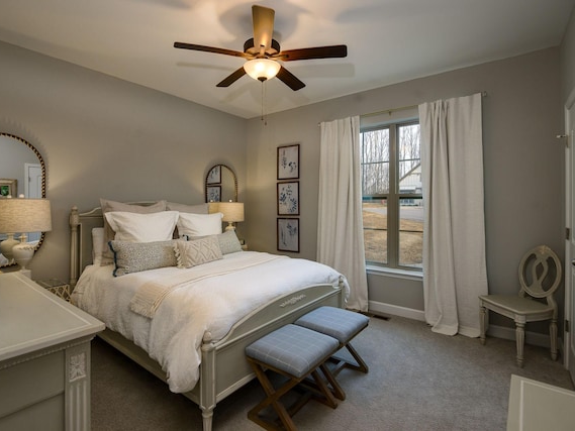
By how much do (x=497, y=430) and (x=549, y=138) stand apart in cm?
246

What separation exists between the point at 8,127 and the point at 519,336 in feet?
15.1

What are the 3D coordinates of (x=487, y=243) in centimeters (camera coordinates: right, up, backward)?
(199, -28, -311)

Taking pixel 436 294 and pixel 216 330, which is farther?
pixel 436 294

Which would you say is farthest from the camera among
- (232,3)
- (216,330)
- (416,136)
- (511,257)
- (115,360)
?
(416,136)

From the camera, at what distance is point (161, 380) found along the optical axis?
2187 mm

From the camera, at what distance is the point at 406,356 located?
268 cm

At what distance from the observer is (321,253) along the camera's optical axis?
13.3 feet

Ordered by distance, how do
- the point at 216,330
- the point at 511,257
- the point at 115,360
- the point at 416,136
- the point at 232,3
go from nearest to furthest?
the point at 216,330 → the point at 232,3 → the point at 115,360 → the point at 511,257 → the point at 416,136

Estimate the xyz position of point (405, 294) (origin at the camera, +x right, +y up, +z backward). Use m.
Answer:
(1.37, -0.92, -3.58)

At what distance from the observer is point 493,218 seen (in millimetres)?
3081

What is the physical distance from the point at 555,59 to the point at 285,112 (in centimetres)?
294

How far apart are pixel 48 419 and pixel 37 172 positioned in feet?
8.27

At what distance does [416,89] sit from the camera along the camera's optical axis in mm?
3455

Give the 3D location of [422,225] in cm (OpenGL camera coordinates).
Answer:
(155, -12, -355)

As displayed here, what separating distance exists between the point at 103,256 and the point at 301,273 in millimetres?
1856

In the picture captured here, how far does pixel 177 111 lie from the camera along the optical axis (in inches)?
151

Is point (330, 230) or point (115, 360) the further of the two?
point (330, 230)

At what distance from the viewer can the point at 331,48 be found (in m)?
2.03

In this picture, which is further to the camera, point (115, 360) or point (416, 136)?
point (416, 136)

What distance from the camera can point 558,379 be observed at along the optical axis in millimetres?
2342

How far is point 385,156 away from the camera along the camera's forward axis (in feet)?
12.5

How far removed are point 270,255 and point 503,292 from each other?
2.33 m
